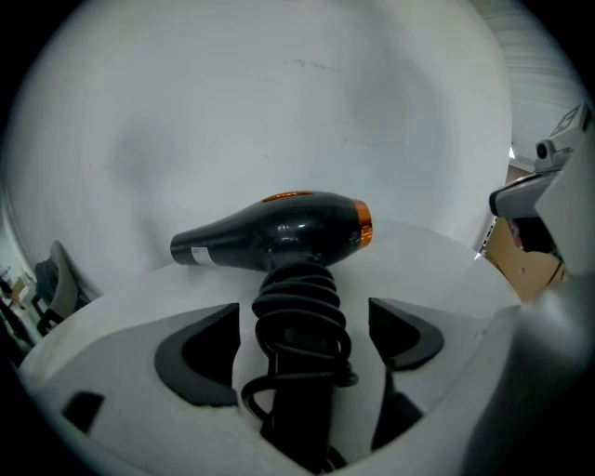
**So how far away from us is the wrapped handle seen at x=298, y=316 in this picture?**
Close to 81 mm.

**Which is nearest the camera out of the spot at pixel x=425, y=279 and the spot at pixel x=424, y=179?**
It's the spot at pixel x=425, y=279.

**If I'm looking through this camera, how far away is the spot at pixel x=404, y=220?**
371 mm.

